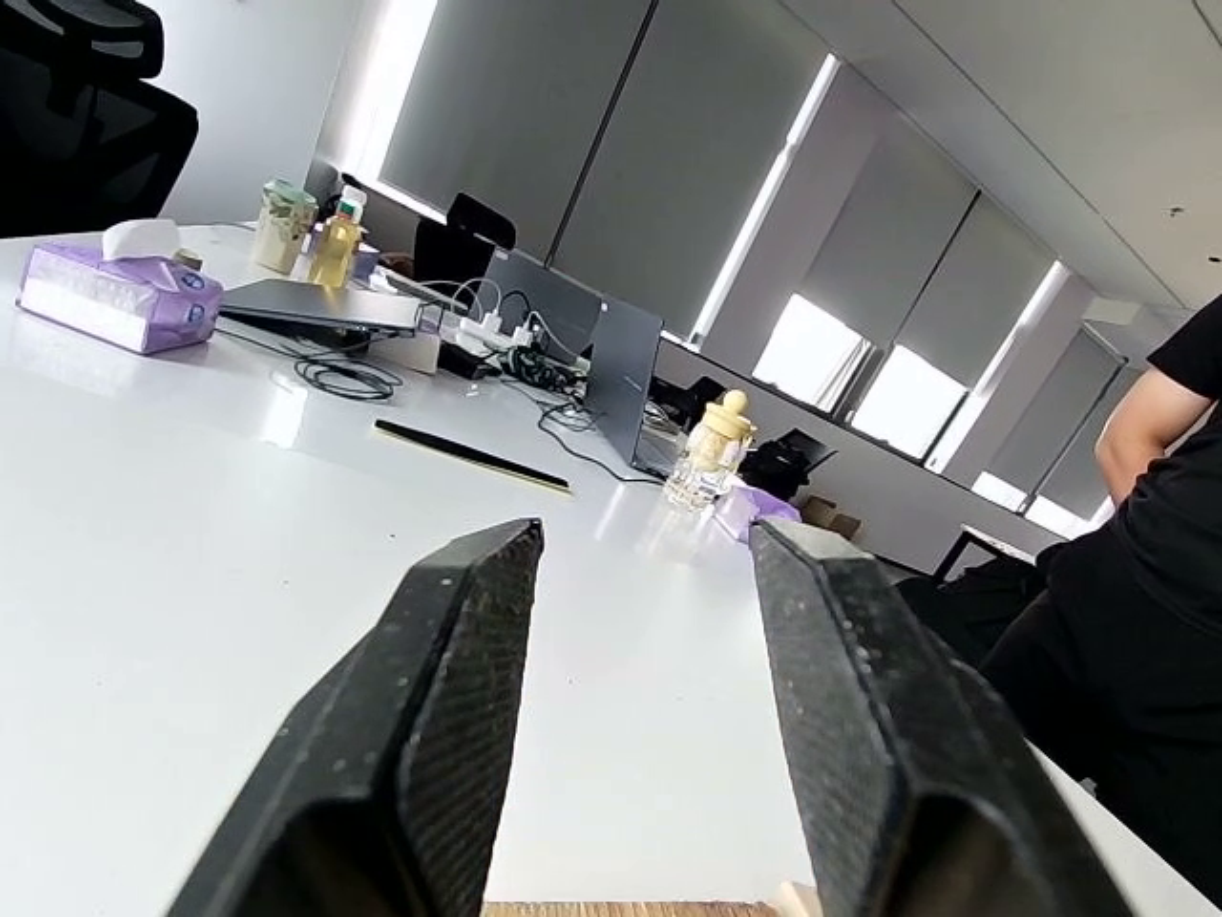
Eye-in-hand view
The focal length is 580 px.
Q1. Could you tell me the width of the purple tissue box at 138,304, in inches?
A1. 2.8

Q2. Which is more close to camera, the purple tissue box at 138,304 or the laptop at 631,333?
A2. purple tissue box

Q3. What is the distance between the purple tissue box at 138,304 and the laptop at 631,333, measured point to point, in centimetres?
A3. 64.1

